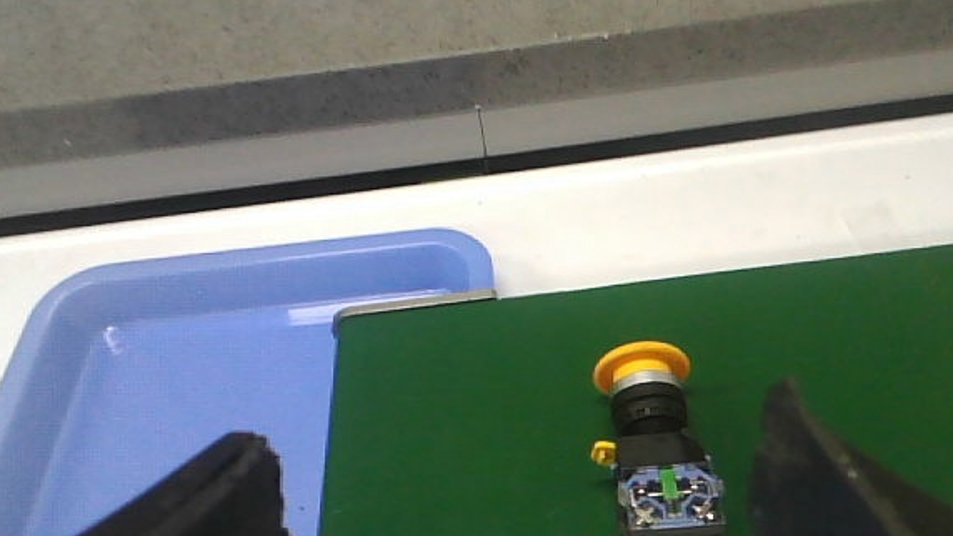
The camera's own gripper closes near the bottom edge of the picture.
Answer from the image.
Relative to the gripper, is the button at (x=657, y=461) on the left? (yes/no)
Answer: no
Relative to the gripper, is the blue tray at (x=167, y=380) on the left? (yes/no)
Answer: yes
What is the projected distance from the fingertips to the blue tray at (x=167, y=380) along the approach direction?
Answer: 323 mm
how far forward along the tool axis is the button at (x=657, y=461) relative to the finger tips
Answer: 161 mm
